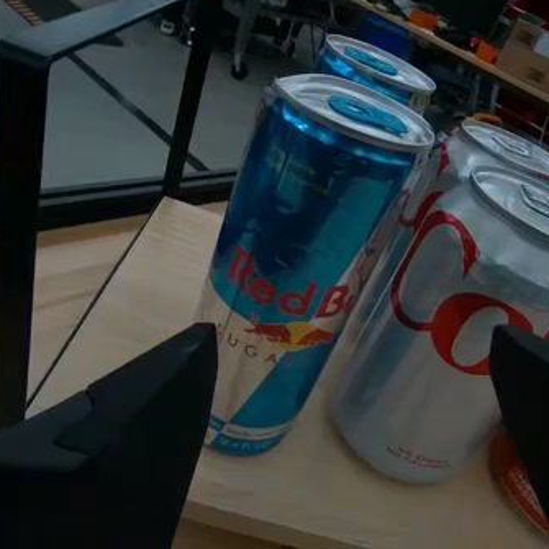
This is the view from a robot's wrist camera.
Q1. Sweeping a vertical line from the image's left edge toward its right, would it reach the silver can located at <479, 328> before the blue can located at <307, 271>?
A1. no

Q2. If the silver can located at <479, 328> were pushed sideways toward the image's middle, would it go left or right?
A2. left

